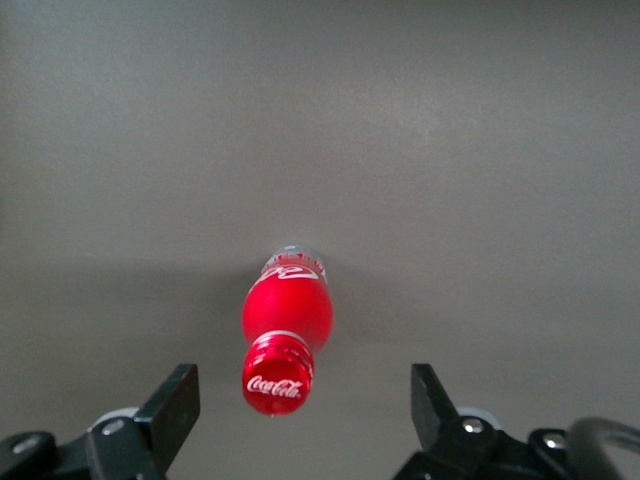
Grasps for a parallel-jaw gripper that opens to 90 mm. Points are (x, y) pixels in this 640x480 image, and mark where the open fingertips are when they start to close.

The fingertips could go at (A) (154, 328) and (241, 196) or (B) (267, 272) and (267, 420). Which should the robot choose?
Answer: B

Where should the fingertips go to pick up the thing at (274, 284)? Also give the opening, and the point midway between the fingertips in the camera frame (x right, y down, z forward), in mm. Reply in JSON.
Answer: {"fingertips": [[236, 285], [345, 387]], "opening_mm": 65, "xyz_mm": [-14, 41, 163]}

